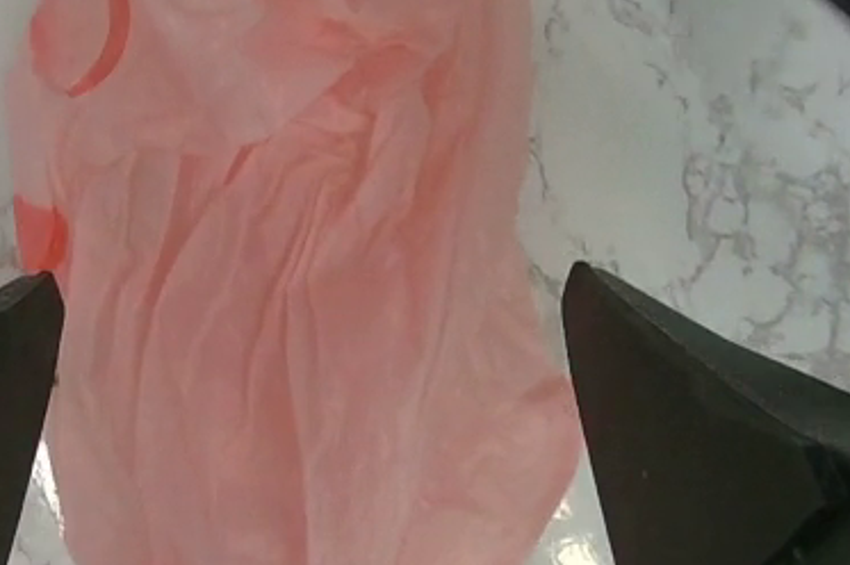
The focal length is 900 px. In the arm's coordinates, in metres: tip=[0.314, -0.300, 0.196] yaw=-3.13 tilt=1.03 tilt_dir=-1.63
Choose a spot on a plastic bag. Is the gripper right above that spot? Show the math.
Plastic bag: at (313, 429)
Going straight down, the gripper lands at: (268, 302)
Gap right in the image ~ 0.013 m
Gap up in the image ~ -0.036 m
Image right, in the arm's axes = (cos(yaw), sin(yaw)) = (cos(-3.13), sin(-3.13)) = (-1.000, -0.012)
Image up, in the arm's axes = (-sin(yaw), cos(yaw)) = (0.012, -1.000)
Move = gap right * image right + gap up * image up = 0.013 * (-1.000, -0.012) + (-0.036) * (0.012, -1.000) = (-0.013, 0.036) m
Goal = tip + move = (0.314, -0.300) + (-0.013, 0.036) = (0.301, -0.264) m
Distance to move = sqrt((-0.013)**2 + 0.036**2) = 0.038 m
Lined up (within 0.02 m)? 0.038 >= 0.02, so no
